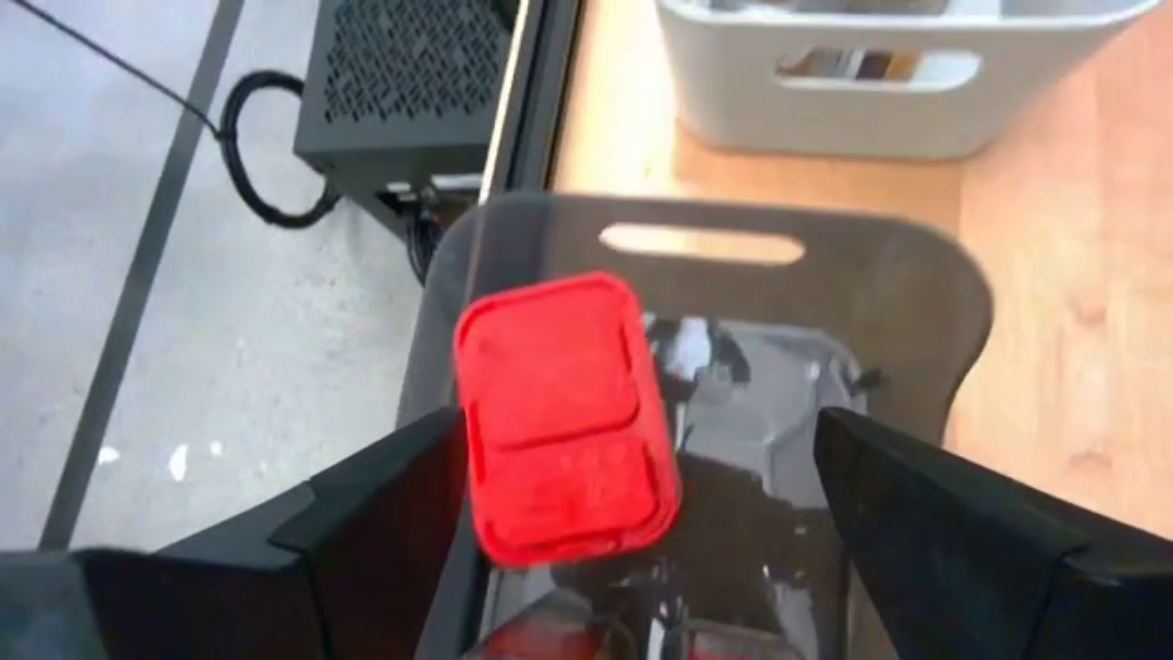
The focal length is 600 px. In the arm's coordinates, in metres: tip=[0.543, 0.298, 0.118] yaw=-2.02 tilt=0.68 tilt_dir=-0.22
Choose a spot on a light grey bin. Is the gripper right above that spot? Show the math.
Light grey bin: pixel (880, 83)
Where the gripper would land: (658, 456)
Offset right in the picture ≈ 0.073 m
Offset up in the picture ≈ 0.118 m
Picture right, in the arm's axes = (cos(yaw), sin(yaw)) = (cos(-2.02), sin(-2.02)) = (-0.434, -0.901)
Picture up, in the arm's axes = (-sin(yaw), cos(yaw)) = (0.901, -0.434)
Move = offset right * picture right + offset up * picture up = 0.073 * (-0.434, -0.901) + 0.118 * (0.901, -0.434) = (0.075, -0.117) m
Target = tip + move = (0.543, 0.298) + (0.075, -0.117) = (0.618, 0.181) m
Distance to move = sqrt(0.075^2 + (-0.117)^2) = 0.139 m
Lined up (within 0.02 m)? 0.139 >= 0.02, so no
